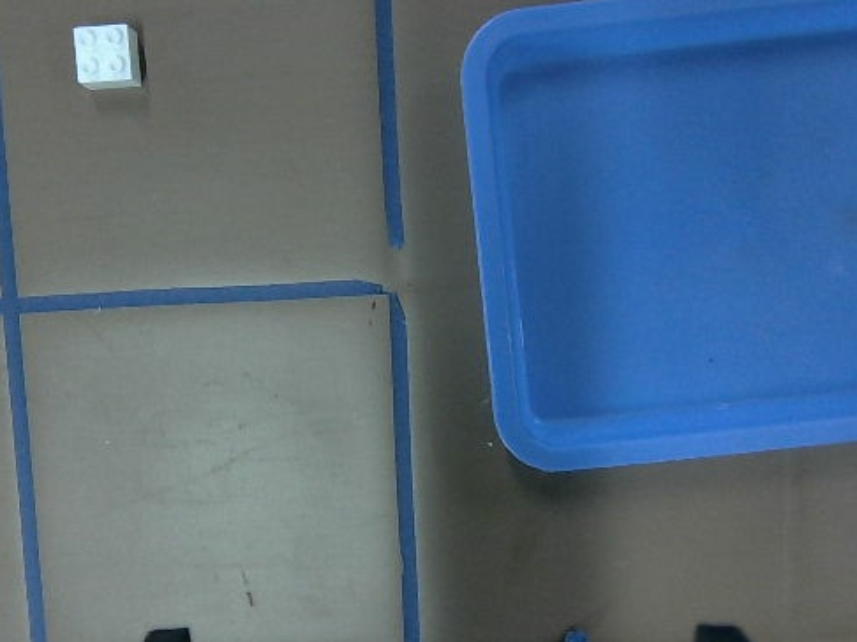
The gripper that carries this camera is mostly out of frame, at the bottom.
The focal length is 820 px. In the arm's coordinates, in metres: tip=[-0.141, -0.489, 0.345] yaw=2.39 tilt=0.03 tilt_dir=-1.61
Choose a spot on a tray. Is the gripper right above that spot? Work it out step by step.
Tray: pixel (489, 268)
Where the gripper would land: (415, 387)
Offset right in the picture ≈ 0.043 m
Offset up in the picture ≈ 0.073 m
Picture right, in the arm's axes = (cos(yaw), sin(yaw)) = (cos(2.39), sin(2.39)) = (-0.731, 0.683)
Picture up, in the arm's axes = (-sin(yaw), cos(yaw)) = (-0.683, -0.731)
Move = offset right · picture right + offset up · picture up = 0.043 · (-0.731, 0.683) + 0.073 · (-0.683, -0.731) = (-0.081, -0.024) m
Target = tip + move = (-0.141, -0.489) + (-0.081, -0.024) = (-0.222, -0.513) m
Length of the move = √((-0.081)² + (-0.024)²) = 0.084 m
Lined up (within 0.02 m)? 0.084 ≥ 0.02, so no
